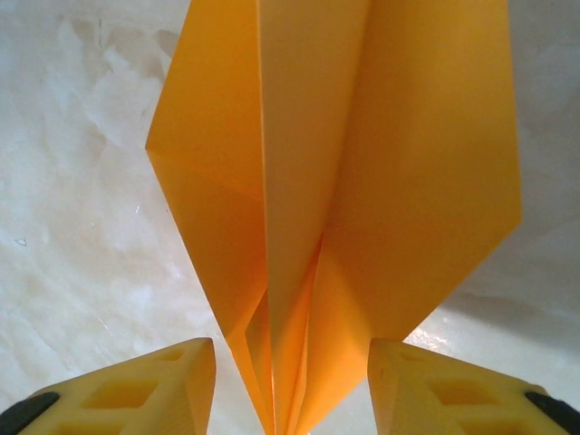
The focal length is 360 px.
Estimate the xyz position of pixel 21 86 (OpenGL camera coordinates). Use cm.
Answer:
(-10.8, 5.4, -14.1)

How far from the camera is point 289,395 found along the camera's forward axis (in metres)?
0.10

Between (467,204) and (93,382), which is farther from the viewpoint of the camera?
(467,204)

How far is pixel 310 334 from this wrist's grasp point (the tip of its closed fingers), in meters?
0.008

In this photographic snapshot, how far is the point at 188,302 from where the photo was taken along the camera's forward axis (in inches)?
5.55

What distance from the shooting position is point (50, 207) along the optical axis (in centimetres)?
15.4

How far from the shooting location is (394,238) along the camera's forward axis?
9.2cm

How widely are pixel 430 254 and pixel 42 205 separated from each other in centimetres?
15.9

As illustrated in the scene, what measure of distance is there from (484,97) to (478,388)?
0.07 m

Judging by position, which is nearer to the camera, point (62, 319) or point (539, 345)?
point (539, 345)

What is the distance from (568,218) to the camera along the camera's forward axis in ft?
0.30

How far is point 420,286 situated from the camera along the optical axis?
3.68 inches

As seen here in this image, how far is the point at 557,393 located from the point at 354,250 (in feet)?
0.25

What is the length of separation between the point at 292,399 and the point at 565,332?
0.258ft

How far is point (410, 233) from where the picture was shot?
0.301 ft

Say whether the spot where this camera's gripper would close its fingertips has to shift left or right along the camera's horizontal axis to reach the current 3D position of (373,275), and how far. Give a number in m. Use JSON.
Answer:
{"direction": "right", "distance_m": 0.021}

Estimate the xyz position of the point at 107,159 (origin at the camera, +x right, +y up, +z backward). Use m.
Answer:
(-0.070, 0.024, -0.136)

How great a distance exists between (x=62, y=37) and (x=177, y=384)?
13.1cm

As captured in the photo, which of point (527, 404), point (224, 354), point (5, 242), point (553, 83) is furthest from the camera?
point (5, 242)

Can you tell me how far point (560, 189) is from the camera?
0.09 m

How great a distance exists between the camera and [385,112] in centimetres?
8.9

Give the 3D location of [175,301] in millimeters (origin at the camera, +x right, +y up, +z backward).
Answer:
(-46, -32, -143)

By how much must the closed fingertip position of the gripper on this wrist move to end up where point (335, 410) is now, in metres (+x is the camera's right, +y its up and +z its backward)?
(0.016, -0.035, -0.038)

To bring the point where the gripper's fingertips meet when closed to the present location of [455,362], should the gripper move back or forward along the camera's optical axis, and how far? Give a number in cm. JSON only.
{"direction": "back", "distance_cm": 1.9}

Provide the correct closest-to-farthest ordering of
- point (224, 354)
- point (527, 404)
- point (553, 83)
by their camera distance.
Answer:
point (527, 404) → point (553, 83) → point (224, 354)

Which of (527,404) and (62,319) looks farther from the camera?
(62,319)

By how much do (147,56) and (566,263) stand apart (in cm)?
14.1
